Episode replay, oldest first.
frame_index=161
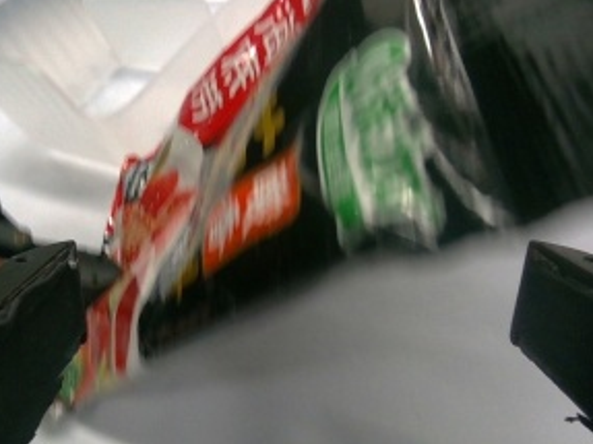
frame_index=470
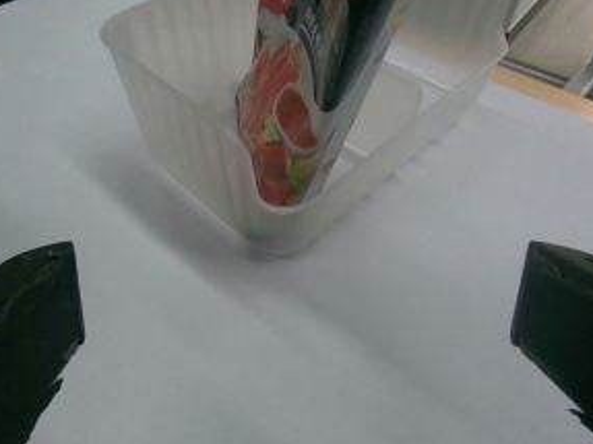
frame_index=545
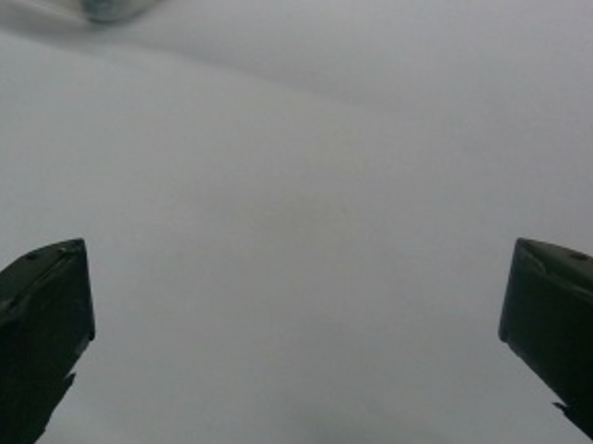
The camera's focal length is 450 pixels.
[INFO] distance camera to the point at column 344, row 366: 160 mm
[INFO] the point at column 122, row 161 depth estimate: 216 mm
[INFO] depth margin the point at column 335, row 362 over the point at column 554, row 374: 79 mm
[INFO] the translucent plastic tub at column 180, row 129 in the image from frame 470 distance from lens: 220 mm
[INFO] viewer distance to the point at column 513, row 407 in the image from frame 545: 155 mm
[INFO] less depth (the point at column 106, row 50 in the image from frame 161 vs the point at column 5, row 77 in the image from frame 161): The point at column 5, row 77 in the image from frame 161
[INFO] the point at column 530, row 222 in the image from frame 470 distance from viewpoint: 278 mm
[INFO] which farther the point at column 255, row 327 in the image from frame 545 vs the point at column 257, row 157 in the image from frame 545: The point at column 257, row 157 in the image from frame 545
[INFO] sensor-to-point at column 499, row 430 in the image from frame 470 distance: 201 mm
